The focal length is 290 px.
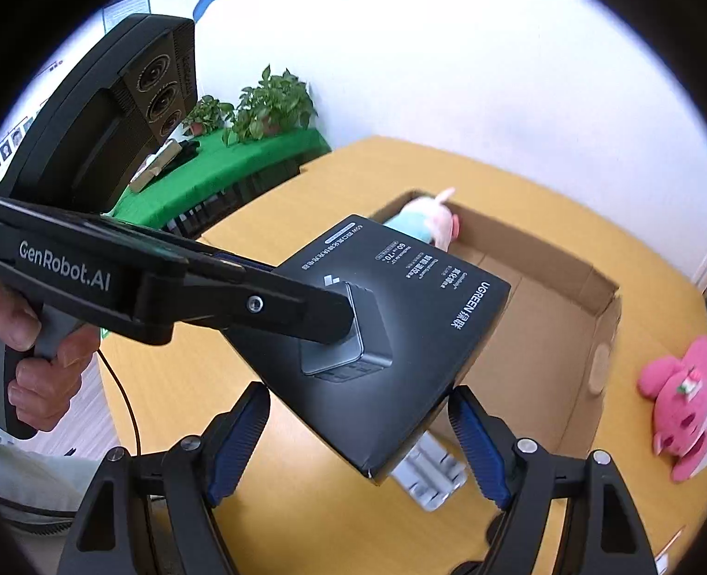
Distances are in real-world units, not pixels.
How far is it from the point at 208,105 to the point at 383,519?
221.5cm

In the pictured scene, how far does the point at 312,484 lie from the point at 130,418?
312 mm

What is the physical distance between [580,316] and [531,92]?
607mm

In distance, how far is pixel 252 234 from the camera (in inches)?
23.69

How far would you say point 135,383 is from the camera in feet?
1.163

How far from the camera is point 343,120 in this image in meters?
1.047

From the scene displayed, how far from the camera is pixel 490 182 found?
686mm

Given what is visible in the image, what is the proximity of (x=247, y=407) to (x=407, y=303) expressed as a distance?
69 millimetres

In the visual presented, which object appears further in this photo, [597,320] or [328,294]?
[597,320]

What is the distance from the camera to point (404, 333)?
0.096 meters

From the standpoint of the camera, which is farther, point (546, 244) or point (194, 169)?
point (194, 169)

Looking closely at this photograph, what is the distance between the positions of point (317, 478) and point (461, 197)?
642 millimetres

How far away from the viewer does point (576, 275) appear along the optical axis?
35.7 centimetres

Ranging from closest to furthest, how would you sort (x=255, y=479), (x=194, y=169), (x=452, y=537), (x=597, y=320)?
(x=452, y=537) → (x=255, y=479) → (x=597, y=320) → (x=194, y=169)

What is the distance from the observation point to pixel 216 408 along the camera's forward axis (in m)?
0.328

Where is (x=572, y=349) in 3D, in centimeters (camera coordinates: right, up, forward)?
(32.7, -8.7, 32.3)

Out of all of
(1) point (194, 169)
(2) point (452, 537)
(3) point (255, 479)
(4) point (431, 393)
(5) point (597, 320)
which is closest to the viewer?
(4) point (431, 393)

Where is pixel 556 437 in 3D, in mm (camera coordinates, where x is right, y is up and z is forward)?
(250, -179, 246)

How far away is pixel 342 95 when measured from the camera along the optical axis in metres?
0.956

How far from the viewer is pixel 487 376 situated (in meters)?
0.323

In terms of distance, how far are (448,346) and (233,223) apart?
67.2 cm

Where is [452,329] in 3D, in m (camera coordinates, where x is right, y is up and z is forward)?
(0.035, -0.015, 0.094)

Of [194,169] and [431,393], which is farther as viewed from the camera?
[194,169]
